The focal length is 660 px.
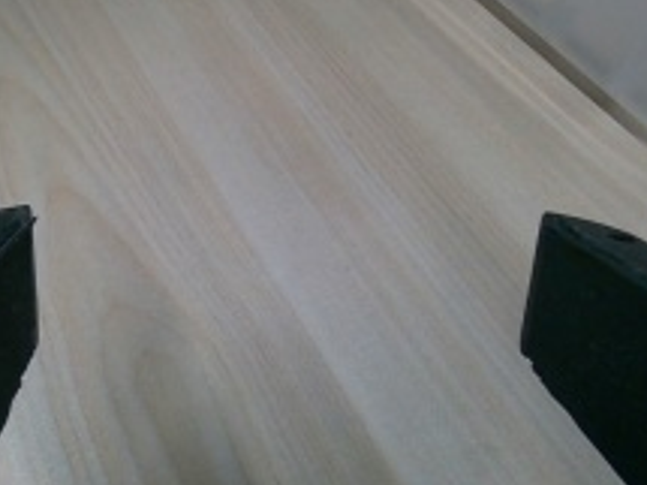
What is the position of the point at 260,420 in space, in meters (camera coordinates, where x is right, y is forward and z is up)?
(-0.014, 0.140, -0.037)

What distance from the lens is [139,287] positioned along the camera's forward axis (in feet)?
0.49

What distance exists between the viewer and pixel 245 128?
17.8cm

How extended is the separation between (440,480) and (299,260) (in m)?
0.06

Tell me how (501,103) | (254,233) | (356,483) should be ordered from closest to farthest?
(356,483) → (254,233) → (501,103)

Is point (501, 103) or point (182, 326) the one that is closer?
point (182, 326)

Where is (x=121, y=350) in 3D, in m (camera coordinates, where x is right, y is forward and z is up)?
(-0.045, 0.143, -0.024)

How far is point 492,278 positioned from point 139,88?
10.7 cm

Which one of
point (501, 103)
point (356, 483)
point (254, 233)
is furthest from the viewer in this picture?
point (501, 103)

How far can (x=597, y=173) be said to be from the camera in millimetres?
185

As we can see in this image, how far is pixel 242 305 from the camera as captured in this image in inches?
5.99

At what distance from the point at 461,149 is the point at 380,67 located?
0.04 m

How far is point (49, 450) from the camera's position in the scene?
5.14 inches

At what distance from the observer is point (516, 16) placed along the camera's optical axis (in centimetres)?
21.0

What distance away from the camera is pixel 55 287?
148 mm

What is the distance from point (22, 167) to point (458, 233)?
0.373 ft

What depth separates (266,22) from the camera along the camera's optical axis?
19.9cm

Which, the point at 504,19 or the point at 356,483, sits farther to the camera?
the point at 504,19

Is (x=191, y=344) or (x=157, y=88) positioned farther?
(x=157, y=88)

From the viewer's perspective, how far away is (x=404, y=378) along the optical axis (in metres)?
0.15

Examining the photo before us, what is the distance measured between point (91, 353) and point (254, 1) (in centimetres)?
12.3

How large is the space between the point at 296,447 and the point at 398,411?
23mm

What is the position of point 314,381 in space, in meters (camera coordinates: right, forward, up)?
(-0.003, 0.146, -0.030)
